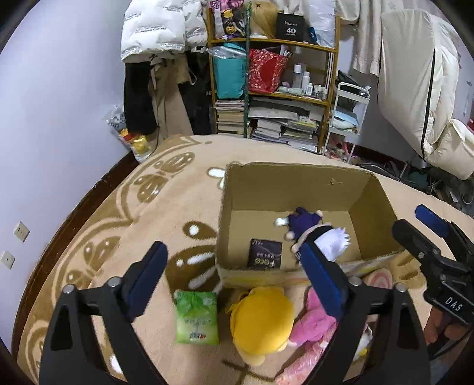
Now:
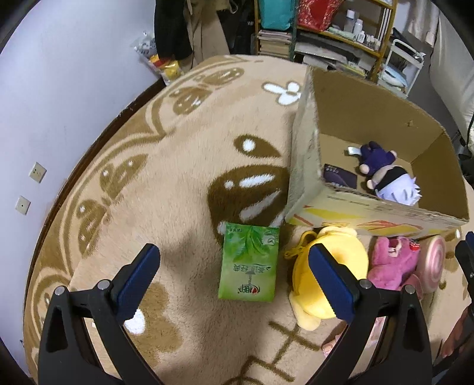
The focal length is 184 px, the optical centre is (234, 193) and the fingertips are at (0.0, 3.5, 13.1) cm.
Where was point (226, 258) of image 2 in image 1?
[178, 315]
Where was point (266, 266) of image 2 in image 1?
[207, 319]
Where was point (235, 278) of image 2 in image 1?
[186, 328]
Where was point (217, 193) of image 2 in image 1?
[171, 269]
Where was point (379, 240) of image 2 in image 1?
[310, 290]
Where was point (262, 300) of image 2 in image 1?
[210, 343]
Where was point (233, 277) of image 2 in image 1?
[185, 327]
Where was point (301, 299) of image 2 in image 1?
[239, 342]
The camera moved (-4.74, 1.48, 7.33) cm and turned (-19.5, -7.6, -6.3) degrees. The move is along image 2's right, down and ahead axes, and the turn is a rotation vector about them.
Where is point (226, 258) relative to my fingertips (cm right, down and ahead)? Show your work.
In image 1: (178, 315)
Lens distortion: too large to triangulate
Depth ~ 15.9 cm
Right of the camera ~ -0.7 cm
Down from the camera ~ 5.9 cm
From the fingertips = (right, down, depth) - fingertips = (-0.7, 5.9, 15.9) - (0.0, 3.5, 13.1) = (-0.7, 2.4, 2.8) cm
Between the fingers? no
